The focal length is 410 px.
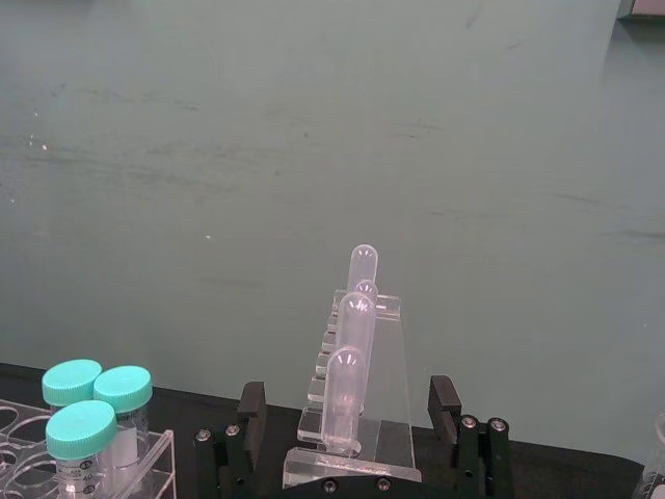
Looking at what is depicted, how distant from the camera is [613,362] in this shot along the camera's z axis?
0.763 meters

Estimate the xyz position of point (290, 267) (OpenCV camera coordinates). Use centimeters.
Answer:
(-7.7, 3.2, 77.7)

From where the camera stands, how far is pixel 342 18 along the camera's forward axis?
0.630m

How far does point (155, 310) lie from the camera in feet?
2.746

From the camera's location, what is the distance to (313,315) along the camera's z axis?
80.6 cm

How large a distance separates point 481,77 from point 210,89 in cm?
44.2

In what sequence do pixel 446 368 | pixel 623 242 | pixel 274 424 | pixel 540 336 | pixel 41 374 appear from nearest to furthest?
pixel 274 424 → pixel 41 374 → pixel 623 242 → pixel 540 336 → pixel 446 368

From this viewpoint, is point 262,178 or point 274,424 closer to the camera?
point 274,424

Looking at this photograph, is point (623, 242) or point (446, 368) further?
point (446, 368)

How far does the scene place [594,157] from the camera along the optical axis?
64.9cm

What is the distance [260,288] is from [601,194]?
2.025 ft

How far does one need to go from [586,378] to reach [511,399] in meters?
0.144

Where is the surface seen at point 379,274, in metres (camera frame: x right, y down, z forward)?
(0.091, 0.045, 0.762)

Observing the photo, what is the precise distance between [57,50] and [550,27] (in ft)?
2.643

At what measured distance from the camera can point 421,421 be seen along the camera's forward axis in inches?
34.41

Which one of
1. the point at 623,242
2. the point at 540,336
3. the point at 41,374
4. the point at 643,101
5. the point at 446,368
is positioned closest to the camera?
the point at 41,374

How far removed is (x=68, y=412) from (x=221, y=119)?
570mm

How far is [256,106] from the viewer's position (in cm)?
68.8

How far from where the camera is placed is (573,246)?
69.6 centimetres

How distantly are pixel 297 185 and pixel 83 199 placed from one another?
41.8 cm

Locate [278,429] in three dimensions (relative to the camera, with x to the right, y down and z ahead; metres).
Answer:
(-0.052, 0.178, 0.405)

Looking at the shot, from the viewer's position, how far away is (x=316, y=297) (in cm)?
79.3

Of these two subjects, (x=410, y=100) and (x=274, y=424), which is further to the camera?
(x=410, y=100)
